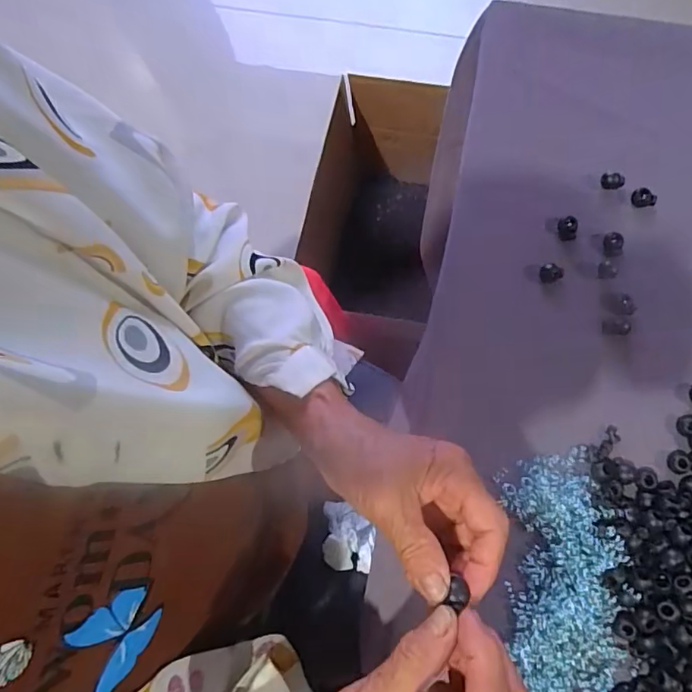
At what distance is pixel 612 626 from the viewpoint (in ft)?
1.08

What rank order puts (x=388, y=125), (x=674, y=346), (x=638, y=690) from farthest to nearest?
(x=388, y=125) > (x=674, y=346) > (x=638, y=690)

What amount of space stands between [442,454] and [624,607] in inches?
7.66

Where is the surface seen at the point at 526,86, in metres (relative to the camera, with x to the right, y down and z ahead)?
(0.164, -0.232, 0.443)

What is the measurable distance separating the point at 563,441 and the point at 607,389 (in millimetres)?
55

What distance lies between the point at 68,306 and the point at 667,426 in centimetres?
39.1

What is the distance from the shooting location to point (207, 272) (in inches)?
13.39

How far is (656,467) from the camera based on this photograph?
1.153 ft

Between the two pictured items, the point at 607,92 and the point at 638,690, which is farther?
the point at 607,92

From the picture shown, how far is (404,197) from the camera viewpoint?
92.0 centimetres

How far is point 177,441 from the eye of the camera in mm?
267

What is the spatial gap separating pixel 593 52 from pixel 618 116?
0.215 ft

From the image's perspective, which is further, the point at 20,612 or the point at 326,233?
the point at 326,233

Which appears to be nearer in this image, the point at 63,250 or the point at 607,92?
the point at 63,250

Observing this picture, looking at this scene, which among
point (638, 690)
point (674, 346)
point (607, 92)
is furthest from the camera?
point (607, 92)

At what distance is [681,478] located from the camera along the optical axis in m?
0.34

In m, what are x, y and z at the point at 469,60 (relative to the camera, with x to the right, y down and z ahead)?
(0.124, -0.279, 0.492)

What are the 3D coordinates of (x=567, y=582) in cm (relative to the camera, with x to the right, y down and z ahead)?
(15.8, 16.7, 33.7)

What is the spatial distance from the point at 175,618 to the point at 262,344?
160 millimetres

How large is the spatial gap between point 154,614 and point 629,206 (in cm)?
44.2

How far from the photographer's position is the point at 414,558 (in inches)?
10.01

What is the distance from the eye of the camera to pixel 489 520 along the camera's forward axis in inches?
10.18

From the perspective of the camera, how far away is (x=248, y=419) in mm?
320
